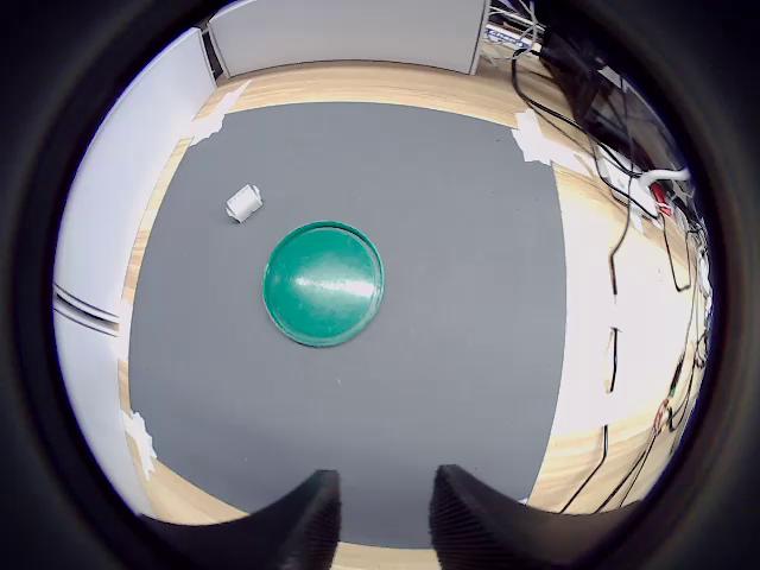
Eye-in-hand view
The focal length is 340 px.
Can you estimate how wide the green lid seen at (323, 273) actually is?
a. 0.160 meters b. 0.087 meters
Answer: b
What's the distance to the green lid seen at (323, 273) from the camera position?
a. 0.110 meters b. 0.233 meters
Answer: b
